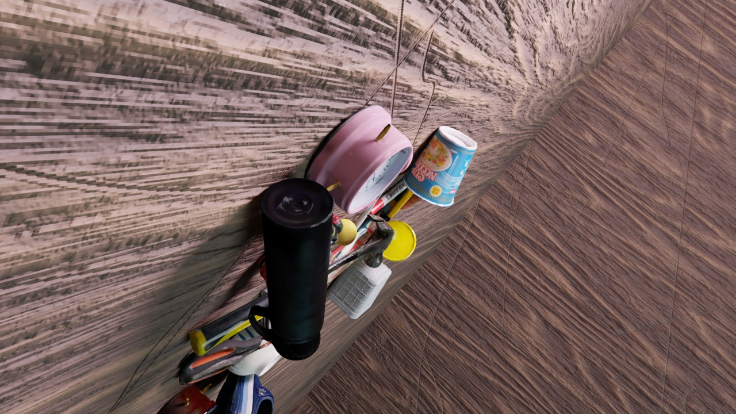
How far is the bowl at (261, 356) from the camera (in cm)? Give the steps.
Opposite edges: (228, 369), (281, 356)
Physical span ≈ 8.7 cm
Span in pixels = √((281 - 228)² + (369 - 356)²) = 55 px
Focal length ≈ 530 px
Distance = focal length · physical span / span in pixels = 530 · 8.7 / 55 = 83.8 cm
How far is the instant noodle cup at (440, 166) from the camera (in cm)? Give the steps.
Opposite edges: (458, 130), (423, 200)
Physical span ≈ 13.1 cm
Span in pixels = √((458 - 423)² + (200 - 130)²) = 78 px
Distance = focal length · physical span / span in pixels = 530 · 13.1 / 78 = 89.0 cm
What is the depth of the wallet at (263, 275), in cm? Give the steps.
Opposite edges: (257, 293), (331, 255)
Physical span ≈ 12.7 cm
Span in pixels = √((331 - 257)² + (293 - 255)²) = 83 px
Distance = focal length · physical span / span in pixels = 530 · 12.7 / 83 = 81.1 cm
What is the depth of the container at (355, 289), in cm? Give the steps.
Opposite edges: (381, 254), (335, 304)
Physical span ≈ 14.8 cm
Span in pixels = √((381 - 335)² + (304 - 254)²) = 68 px
Distance = focal length · physical span / span in pixels = 530 · 14.8 / 68 = 115.4 cm
